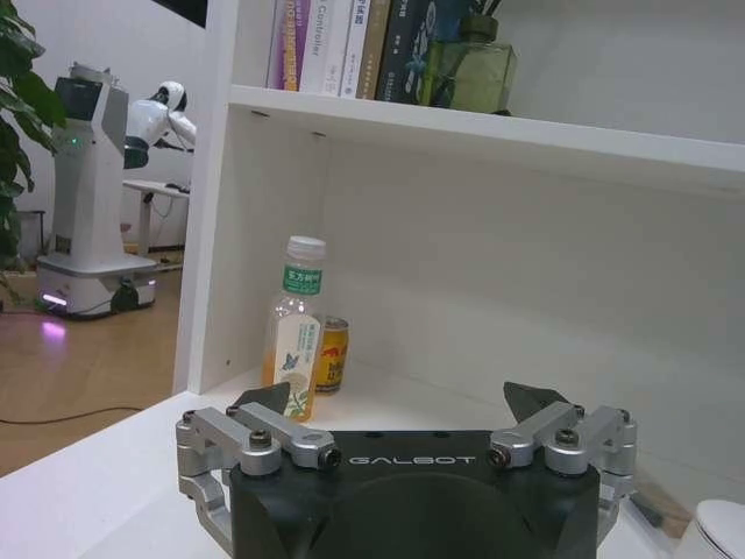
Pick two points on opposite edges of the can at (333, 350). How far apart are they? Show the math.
Real span ≈ 9.7 cm
Edges: (326, 393), (339, 318)
Apparent span = sqrt((339 - 326)^2 + (393 - 318)^2) = 76 px
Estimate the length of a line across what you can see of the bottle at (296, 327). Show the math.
Real span ≈ 5.9 cm
Edges: (267, 324), (322, 331)
Apparent span = sqrt((322 - 267)^2 + (331 - 324)^2) = 55 px
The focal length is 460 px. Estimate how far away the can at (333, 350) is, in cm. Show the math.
Depth = focal length * real span / apparent span = 460 * 9.7 / 76 = 58.7 cm
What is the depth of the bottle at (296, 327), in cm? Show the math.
Depth = focal length * real span / apparent span = 460 * 5.9 / 55 = 49.3 cm
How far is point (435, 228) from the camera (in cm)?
65.1
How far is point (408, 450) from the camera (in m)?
0.131
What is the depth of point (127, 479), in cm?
38.2
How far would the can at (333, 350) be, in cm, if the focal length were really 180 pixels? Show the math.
Depth = focal length * real span / apparent span = 180 * 9.7 / 76 = 23.0 cm
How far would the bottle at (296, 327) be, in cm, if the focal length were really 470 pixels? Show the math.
Depth = focal length * real span / apparent span = 470 * 5.9 / 55 = 50.4 cm
